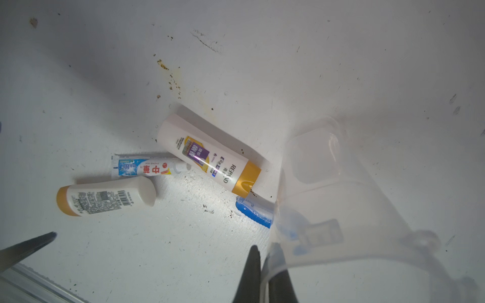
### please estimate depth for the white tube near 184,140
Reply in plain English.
I'd estimate 18.9 centimeters.

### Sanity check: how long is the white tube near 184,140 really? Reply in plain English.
Somewhere around 12.1 centimeters.

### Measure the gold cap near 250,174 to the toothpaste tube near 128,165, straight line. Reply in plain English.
Estimated: 15.8 centimeters.

